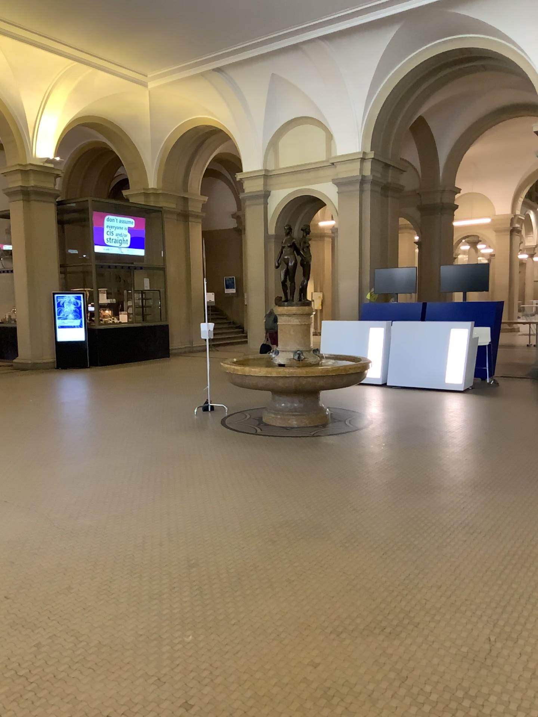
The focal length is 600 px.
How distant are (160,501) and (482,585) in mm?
2454

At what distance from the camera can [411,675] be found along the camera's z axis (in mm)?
2506

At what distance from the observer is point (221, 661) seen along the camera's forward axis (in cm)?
262

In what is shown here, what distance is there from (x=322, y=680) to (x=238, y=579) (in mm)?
970

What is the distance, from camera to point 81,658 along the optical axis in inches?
105

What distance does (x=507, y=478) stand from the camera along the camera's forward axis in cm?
496

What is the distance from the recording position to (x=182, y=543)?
153 inches

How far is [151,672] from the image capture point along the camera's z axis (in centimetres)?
255

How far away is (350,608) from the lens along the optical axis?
3.04 meters

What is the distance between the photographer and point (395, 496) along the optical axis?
4680 mm

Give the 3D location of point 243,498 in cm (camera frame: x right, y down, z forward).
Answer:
(-19, 117, 470)

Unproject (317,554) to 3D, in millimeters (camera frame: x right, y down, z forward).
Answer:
(302, 1262, 3682)

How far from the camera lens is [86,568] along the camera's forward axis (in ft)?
11.6

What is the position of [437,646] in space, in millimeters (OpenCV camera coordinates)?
(766, 1342, 2695)
